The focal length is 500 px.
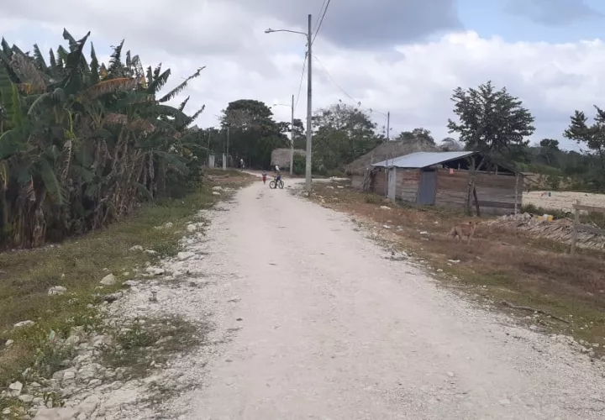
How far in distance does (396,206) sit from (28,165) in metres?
14.7

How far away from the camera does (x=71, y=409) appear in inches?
157

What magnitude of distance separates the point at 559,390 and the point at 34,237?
12799 millimetres

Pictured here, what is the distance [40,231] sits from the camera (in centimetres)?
1323

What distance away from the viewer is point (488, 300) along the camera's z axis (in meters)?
7.32

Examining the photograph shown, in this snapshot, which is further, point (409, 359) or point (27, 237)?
point (27, 237)

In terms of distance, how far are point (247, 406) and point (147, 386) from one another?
3.27 feet

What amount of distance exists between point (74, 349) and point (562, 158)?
192 feet

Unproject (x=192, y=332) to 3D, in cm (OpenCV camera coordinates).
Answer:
(-125, 139, 575)

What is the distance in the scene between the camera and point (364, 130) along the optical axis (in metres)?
51.6

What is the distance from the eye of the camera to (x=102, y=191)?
14812 mm

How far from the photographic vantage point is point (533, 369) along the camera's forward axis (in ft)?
16.1

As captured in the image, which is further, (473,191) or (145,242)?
(473,191)

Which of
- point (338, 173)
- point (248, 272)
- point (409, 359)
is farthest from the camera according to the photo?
point (338, 173)

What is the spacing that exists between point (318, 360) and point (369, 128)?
50.7 meters

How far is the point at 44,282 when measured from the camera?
26.8 ft

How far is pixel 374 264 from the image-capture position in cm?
920

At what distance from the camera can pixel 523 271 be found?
9.59m

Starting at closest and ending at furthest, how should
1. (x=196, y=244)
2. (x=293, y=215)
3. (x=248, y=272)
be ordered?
(x=248, y=272) → (x=196, y=244) → (x=293, y=215)

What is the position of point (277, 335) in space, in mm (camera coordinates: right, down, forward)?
(-272, 1381, 5543)

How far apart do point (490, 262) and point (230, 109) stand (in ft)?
188

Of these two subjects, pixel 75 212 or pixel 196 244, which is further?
pixel 75 212

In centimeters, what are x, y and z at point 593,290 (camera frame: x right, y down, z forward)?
(497, 137, 861)
